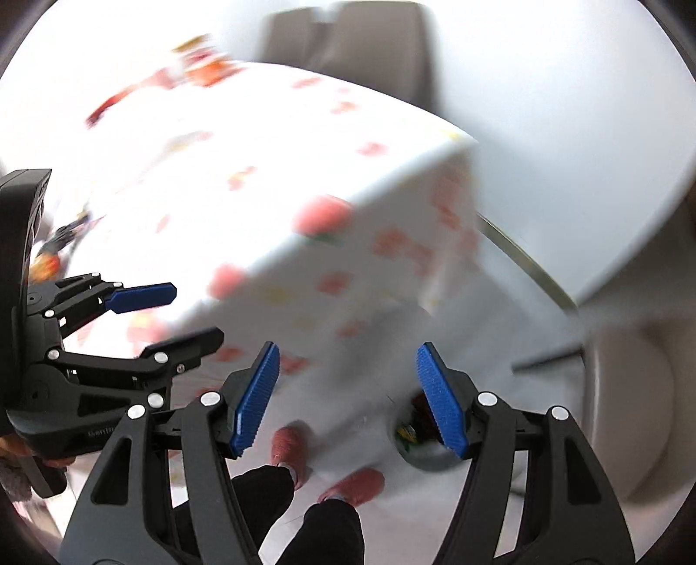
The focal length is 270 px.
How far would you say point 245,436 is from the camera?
69 millimetres

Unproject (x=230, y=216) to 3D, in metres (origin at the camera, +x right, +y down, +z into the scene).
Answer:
(-0.108, -0.059, 0.227)

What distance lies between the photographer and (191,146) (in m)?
0.328

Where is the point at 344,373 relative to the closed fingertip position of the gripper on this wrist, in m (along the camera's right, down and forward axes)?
(-0.012, 0.278, 0.730)

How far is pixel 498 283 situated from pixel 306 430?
88.1 centimetres

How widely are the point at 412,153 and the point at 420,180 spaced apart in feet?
0.096

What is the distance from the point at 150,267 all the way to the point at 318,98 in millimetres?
314

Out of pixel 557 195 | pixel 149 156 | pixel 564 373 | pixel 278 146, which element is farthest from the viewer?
pixel 564 373

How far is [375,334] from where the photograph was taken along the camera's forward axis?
35.57 inches

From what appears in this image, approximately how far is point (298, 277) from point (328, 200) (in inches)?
2.87

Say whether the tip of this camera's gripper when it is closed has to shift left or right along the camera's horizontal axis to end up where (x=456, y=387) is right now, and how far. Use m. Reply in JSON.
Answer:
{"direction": "right", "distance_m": 0.037}

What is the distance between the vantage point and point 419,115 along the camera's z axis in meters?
0.266

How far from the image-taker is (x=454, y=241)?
380mm

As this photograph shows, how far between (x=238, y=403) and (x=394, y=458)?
840 mm

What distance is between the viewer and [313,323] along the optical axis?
1.038 feet

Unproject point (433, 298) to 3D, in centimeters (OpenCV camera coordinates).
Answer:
(16.2, 3.5, 48.8)

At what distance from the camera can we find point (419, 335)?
0.877 meters

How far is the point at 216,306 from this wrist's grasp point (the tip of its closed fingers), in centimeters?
12.6

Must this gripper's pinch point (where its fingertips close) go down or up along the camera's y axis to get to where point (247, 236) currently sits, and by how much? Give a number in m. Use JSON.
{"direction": "up", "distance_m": 0.073}

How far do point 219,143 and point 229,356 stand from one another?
0.282 metres

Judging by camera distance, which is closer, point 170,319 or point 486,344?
point 170,319

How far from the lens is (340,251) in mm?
250

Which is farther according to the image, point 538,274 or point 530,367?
point 538,274

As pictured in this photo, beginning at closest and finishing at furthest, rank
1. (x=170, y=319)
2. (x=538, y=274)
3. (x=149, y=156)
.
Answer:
1. (x=170, y=319)
2. (x=149, y=156)
3. (x=538, y=274)

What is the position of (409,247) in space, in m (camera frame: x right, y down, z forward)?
(0.079, -0.042, 0.332)

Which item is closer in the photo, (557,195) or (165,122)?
(165,122)

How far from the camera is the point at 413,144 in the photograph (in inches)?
9.35
